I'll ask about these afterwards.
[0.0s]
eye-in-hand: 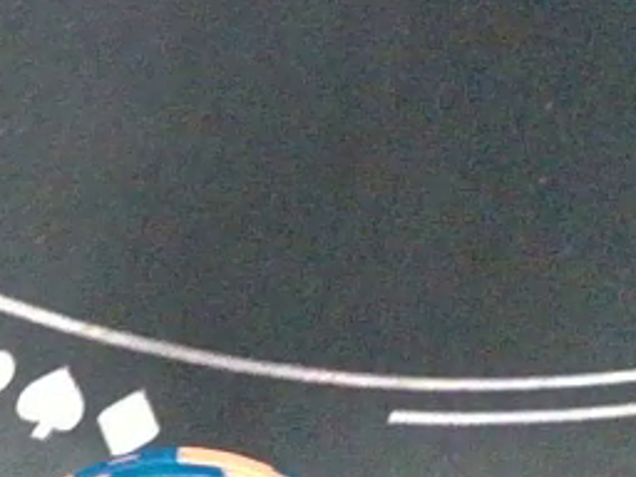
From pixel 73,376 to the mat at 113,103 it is 3.7 cm.
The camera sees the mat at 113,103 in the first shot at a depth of 12.0 cm.
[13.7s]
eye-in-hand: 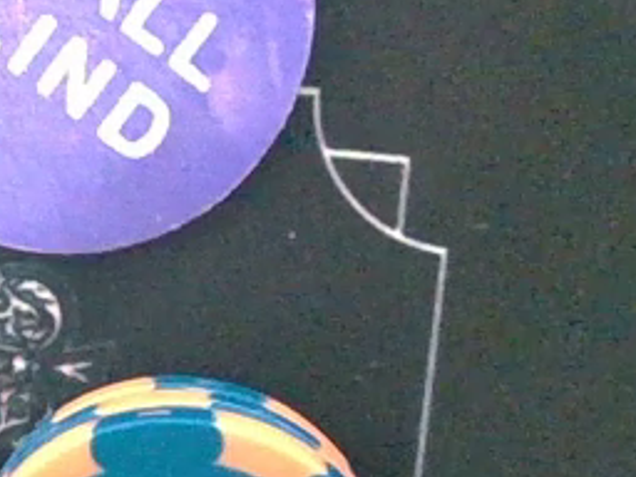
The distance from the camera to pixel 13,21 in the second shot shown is 8.5 cm.
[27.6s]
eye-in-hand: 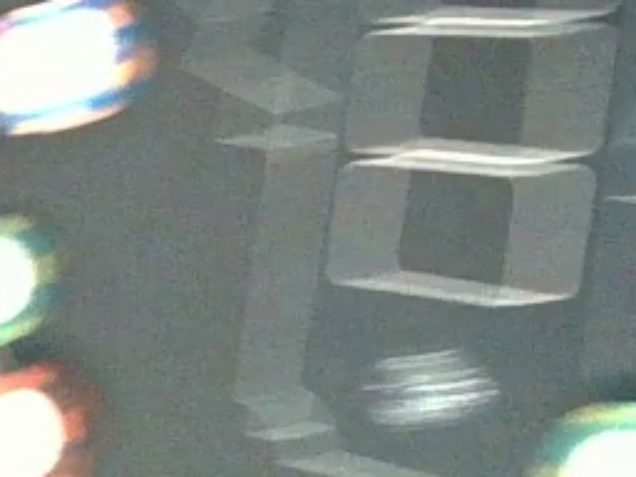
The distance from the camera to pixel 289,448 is 26.8 cm.
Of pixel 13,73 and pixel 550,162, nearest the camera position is pixel 550,162.
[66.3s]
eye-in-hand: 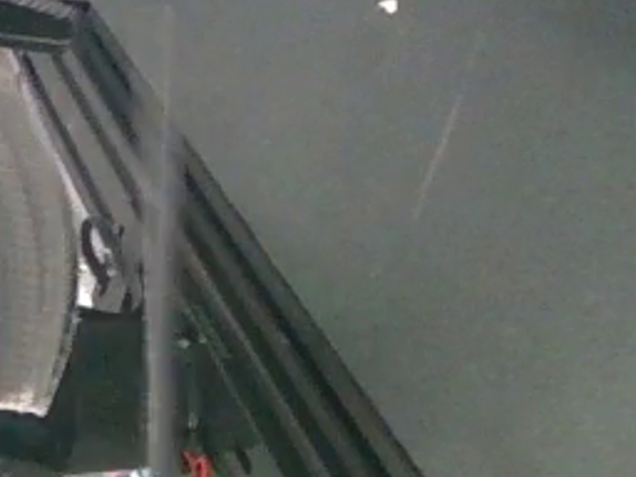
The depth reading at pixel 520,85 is 28.0 cm.
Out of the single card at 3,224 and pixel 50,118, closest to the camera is the single card at 3,224.
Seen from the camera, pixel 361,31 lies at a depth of 33.9 cm.
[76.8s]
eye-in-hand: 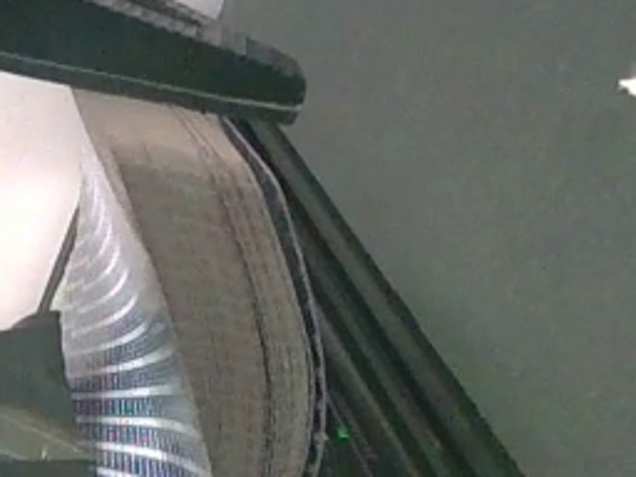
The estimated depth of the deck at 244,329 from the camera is 10.2 cm.
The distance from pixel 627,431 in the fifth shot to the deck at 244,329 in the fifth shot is 20.7 cm.
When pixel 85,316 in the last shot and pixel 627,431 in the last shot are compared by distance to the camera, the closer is pixel 85,316 in the last shot.
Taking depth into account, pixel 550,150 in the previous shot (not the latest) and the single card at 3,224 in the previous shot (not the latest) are 17.0 cm apart.
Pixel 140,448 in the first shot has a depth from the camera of 13.0 cm.
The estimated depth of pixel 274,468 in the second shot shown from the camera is 8.6 cm.
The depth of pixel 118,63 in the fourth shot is 51.1 cm.
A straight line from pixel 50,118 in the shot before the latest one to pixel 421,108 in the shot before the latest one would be 33.5 cm long.
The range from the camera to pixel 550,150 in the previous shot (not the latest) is 27.2 cm.
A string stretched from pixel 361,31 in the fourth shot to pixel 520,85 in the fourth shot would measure 7.7 cm.
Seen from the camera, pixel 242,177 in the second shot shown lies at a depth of 9.0 cm.
